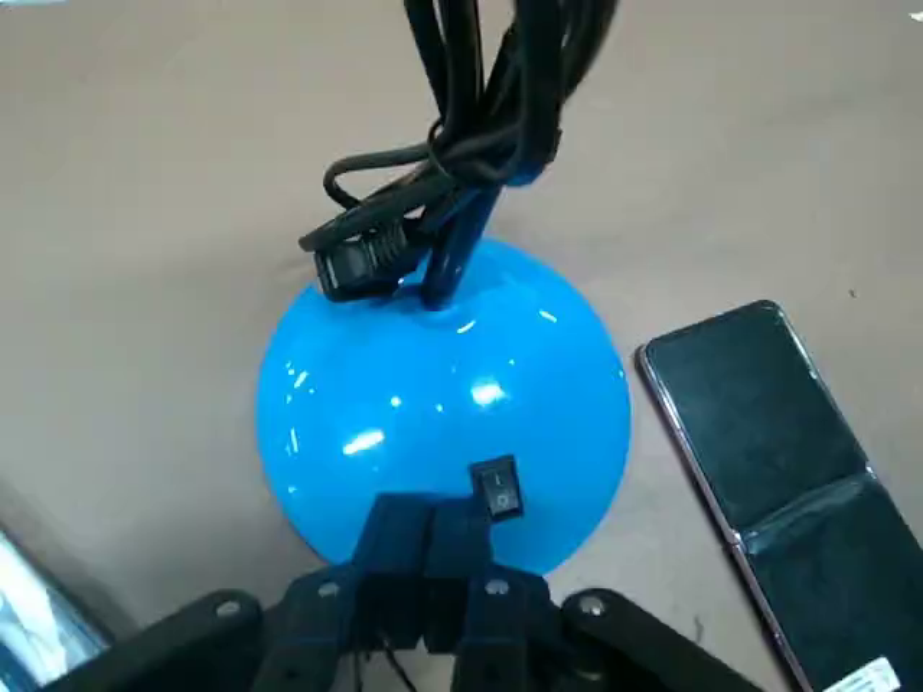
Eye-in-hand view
Checking: how far is the small black rocker switch near (501, 486) from the black phone near (786, 489)? Roughly is fine.
About 12 cm, straight-line.

width check, the small black rocker switch vs 3 cm: is it wider
No

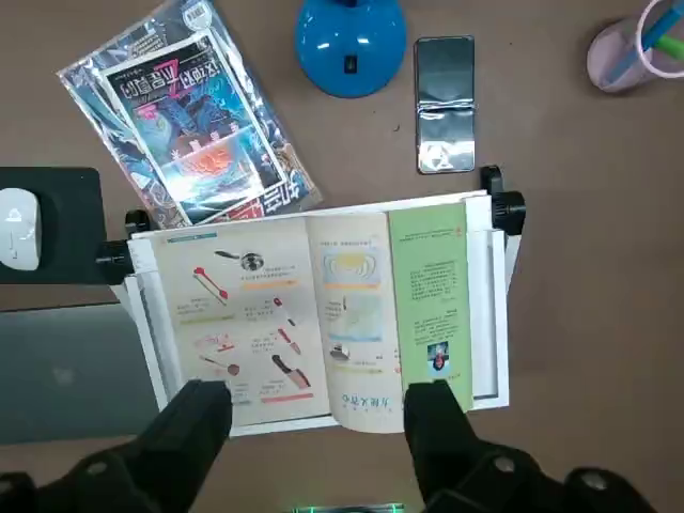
Checking: how far is the black phone near (446, 102) from the book near (321, 310)? Roughly is fine.
About 31 cm, straight-line.

width check, the black phone vs 3.9 cm: is it wider
Yes

